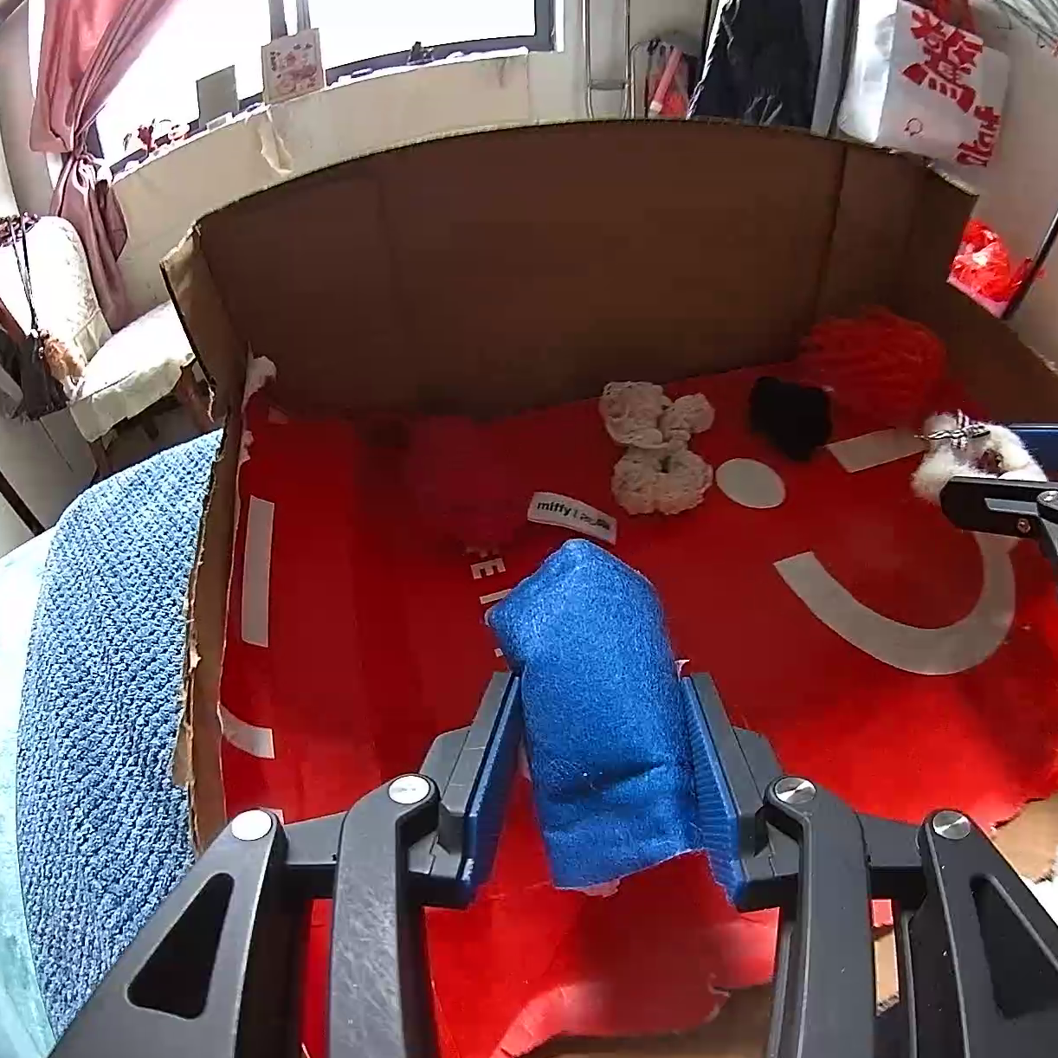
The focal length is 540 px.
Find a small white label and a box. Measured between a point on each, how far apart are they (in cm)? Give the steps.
Small white label: pixel (551, 510), depth ≈ 20.1 cm
Box: pixel (465, 275), depth ≈ 18.5 cm
Offset in the image plane ≈ 9.8 cm
Depth offset = 20.1 - 18.5 = 1.6 cm
Total distance = √(offset in the image plane² + depth offset²) = √(9.8² + 1.6²) = 9.9 cm
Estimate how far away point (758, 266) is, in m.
0.22
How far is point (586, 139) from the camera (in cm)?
15.4
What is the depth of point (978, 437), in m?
0.17
